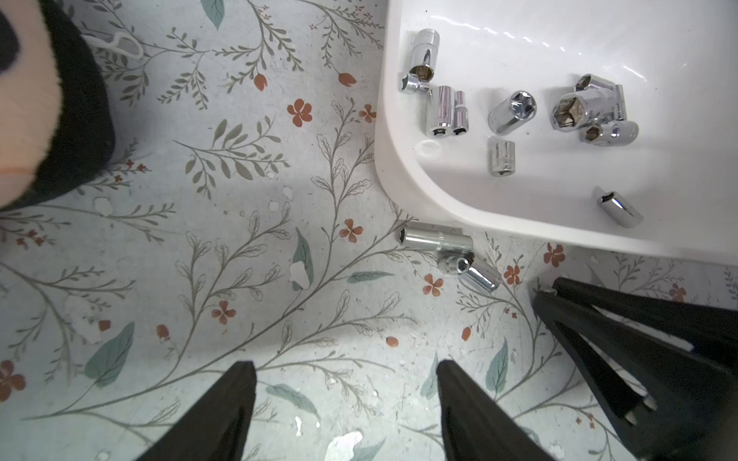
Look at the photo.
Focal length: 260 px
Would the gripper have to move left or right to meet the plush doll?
left

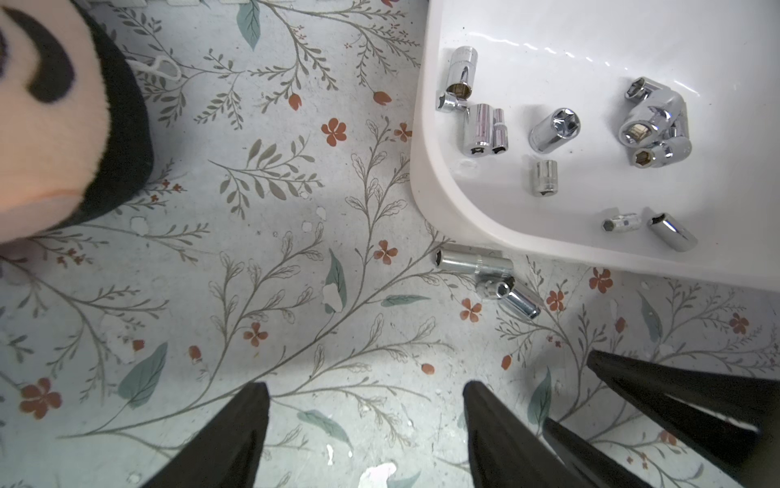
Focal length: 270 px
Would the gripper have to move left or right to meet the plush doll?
left

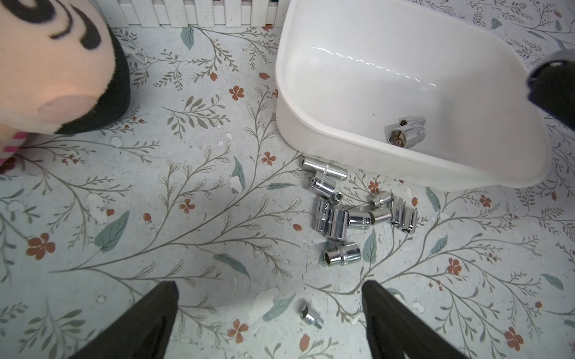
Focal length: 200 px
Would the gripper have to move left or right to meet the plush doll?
left

